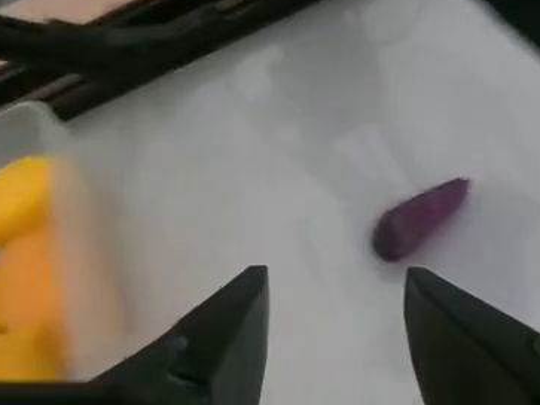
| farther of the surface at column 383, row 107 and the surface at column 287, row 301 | the surface at column 383, row 107 |
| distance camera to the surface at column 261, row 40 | 12.6 inches |
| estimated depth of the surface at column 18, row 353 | 7.4 inches |
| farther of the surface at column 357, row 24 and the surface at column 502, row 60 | the surface at column 357, row 24 |
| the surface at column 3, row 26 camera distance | 11.4 inches |
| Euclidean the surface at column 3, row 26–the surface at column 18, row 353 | 7.8 inches |
